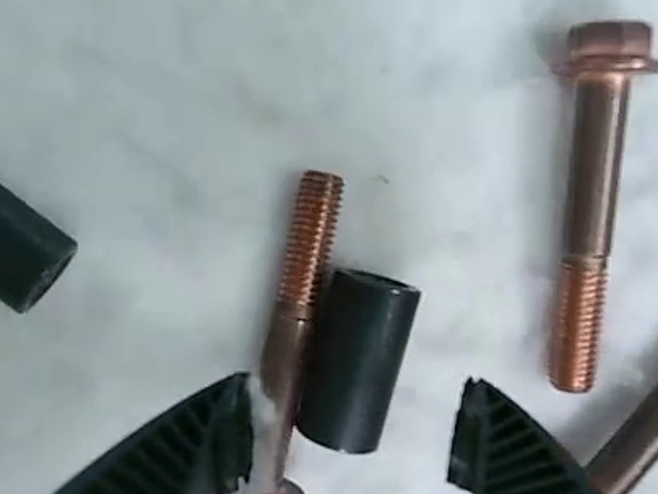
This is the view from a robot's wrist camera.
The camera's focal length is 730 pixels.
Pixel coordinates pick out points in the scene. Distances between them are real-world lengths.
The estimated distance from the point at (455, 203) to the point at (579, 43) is 3.7 cm.
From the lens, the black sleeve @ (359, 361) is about 13.8 cm away.
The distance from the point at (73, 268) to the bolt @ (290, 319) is 4.5 cm.
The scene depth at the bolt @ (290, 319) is 14.2 cm.
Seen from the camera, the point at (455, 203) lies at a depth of 15.3 cm.
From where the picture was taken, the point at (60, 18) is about 14.3 cm away.
